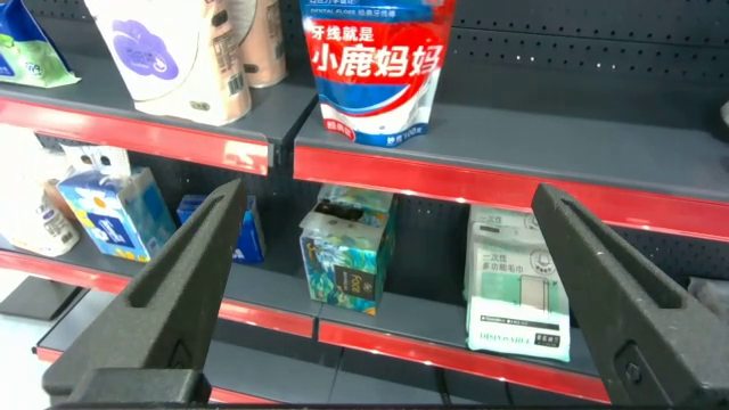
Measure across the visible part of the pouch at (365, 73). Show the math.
True size: about 13.6 cm
Edge pixels: (313, 73), (440, 73)
Size in the image = 440 - 313 = 127 px
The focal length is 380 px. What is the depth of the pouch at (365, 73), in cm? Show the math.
Distance from the camera = focal length * true size / size in the image = 380 * 13.6 / 127 = 40.7 cm
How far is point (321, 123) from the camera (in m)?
0.47
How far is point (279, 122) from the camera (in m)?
0.46
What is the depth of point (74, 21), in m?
0.69
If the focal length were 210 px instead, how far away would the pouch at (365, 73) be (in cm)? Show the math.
Distance from the camera = focal length * true size / size in the image = 210 * 13.6 / 127 = 22.5 cm
